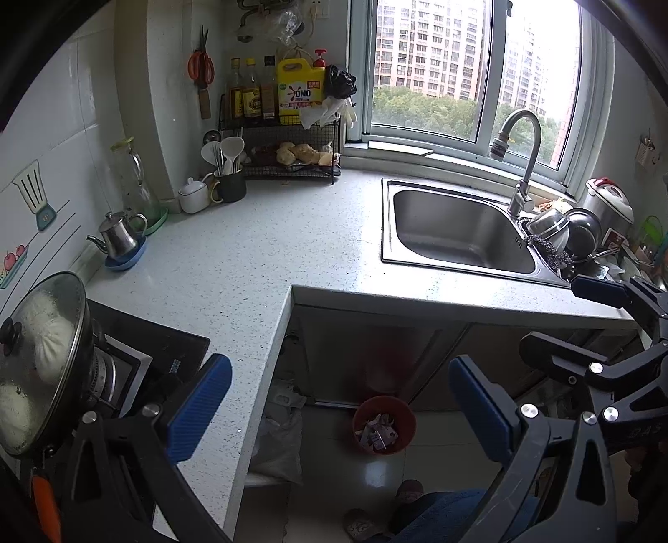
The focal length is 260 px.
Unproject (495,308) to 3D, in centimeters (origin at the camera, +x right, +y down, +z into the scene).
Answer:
(28.1, 5.1, 38.9)

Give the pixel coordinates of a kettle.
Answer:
(120, 240)

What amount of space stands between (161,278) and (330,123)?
61.4cm

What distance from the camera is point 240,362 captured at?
0.314 meters

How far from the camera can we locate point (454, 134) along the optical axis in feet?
2.513

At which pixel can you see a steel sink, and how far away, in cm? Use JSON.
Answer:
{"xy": [455, 228], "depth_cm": 77.3}

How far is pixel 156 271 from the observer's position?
0.434 m

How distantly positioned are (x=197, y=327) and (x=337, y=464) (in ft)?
2.703

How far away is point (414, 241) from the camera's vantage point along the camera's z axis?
812mm

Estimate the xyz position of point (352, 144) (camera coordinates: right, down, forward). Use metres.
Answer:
(0.049, -0.461, 0.778)

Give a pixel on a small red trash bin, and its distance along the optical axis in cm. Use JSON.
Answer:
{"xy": [385, 425], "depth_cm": 83.7}

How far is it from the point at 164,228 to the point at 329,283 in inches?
18.96

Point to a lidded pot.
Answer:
(36, 359)

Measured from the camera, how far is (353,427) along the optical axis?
0.740 meters

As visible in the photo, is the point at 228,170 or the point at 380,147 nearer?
the point at 228,170

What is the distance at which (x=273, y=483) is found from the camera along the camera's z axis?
510 millimetres

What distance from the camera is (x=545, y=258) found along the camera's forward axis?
50.3 cm

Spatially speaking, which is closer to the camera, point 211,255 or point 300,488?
point 211,255

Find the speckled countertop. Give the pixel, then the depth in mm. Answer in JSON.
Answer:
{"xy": [249, 251], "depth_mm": 479}

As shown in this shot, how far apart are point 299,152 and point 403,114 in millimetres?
418

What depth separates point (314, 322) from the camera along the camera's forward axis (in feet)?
1.616

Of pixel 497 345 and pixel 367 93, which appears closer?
pixel 497 345
